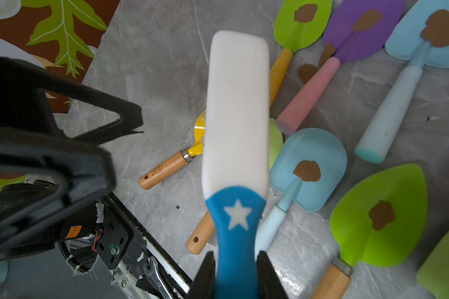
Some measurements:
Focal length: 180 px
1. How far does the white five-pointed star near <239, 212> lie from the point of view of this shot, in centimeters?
8.0 cm
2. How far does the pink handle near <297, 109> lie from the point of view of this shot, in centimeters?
20.4 cm
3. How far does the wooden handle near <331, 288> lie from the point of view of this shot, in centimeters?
17.7 cm
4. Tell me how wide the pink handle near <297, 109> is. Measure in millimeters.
22 mm
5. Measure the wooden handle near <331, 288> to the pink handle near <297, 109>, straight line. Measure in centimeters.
17.5 cm
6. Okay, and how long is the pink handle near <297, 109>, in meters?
0.105 m
